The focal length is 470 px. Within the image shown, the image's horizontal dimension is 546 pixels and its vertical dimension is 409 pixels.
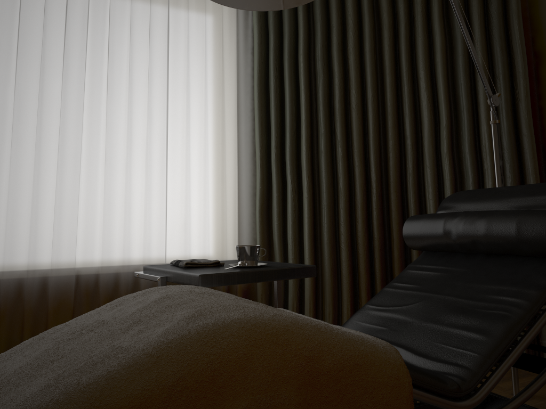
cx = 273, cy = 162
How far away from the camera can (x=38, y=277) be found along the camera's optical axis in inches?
90.6

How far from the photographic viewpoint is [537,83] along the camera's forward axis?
101 inches

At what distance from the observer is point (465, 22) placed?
2548mm

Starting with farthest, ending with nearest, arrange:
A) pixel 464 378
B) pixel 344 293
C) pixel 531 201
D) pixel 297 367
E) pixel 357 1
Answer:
1. pixel 357 1
2. pixel 344 293
3. pixel 531 201
4. pixel 464 378
5. pixel 297 367

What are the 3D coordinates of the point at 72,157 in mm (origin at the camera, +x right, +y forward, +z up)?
(-1034, 2432, 25)

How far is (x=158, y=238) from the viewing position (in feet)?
8.44

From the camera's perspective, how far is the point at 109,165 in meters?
2.50

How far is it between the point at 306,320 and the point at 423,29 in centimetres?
213

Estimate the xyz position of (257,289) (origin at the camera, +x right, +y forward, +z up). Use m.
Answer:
(-0.09, 2.73, -0.74)

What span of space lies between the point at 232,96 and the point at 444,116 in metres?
1.25

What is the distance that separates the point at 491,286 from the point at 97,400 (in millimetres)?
1091

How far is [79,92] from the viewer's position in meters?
2.49

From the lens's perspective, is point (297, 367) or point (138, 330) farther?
point (138, 330)

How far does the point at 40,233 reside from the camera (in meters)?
2.33

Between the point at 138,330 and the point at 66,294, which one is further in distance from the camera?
the point at 66,294

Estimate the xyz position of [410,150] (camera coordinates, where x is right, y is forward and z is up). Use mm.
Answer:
(753, 2573, 61)

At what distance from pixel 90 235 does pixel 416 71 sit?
1989 mm

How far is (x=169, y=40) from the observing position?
2.77 m

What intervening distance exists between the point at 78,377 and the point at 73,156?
6.16 feet

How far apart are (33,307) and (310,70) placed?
1.94 meters

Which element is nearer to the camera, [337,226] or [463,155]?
[463,155]

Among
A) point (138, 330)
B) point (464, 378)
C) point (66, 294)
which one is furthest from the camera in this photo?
point (66, 294)

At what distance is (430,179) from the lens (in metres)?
2.52
